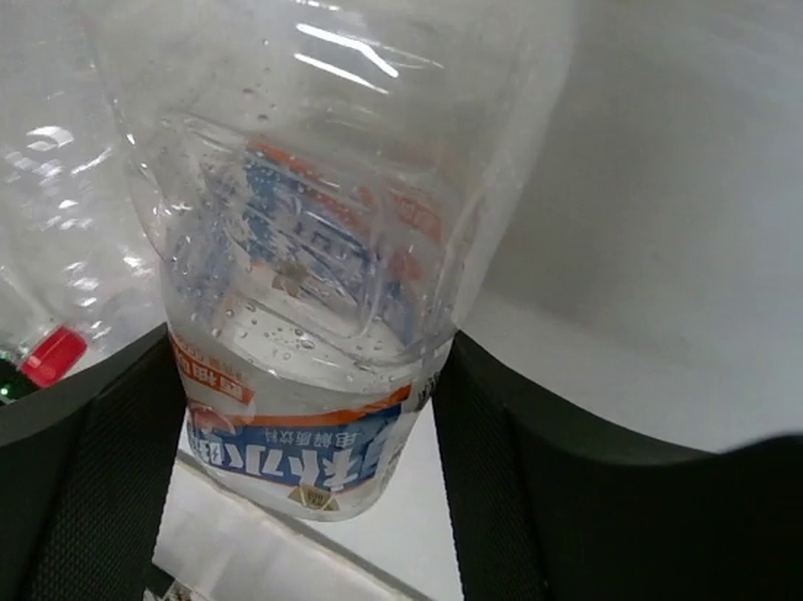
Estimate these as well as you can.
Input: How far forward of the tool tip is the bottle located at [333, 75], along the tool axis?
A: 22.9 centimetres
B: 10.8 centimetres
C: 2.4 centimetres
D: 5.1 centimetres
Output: D
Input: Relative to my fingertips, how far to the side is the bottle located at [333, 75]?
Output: right 0.5 centimetres
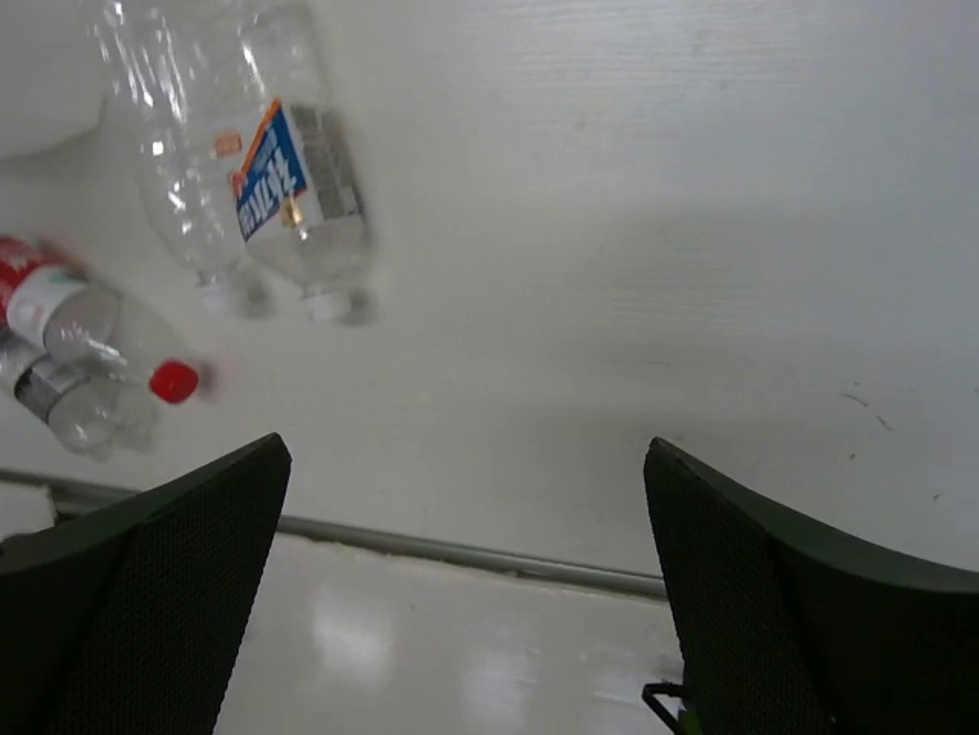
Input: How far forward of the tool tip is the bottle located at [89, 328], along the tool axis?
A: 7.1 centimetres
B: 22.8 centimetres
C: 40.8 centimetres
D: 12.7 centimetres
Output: B
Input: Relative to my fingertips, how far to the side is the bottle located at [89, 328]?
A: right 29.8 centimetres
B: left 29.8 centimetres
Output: B
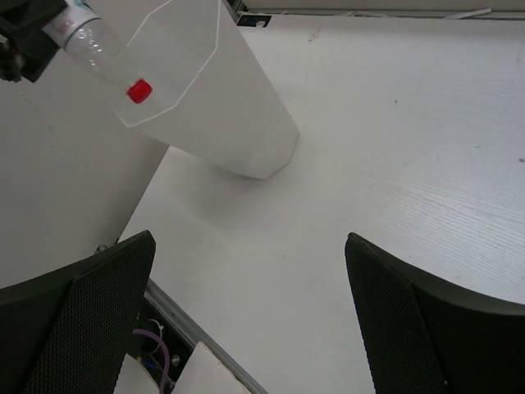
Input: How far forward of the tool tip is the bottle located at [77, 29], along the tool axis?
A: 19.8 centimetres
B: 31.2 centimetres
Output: B
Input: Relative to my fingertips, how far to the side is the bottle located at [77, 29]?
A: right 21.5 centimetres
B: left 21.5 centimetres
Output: B
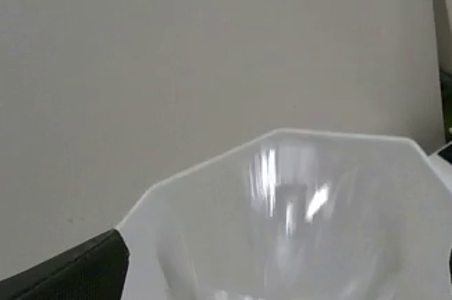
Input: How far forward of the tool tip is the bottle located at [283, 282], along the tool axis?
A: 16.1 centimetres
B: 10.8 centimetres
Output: B
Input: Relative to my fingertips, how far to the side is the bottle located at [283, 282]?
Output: left 1.3 centimetres
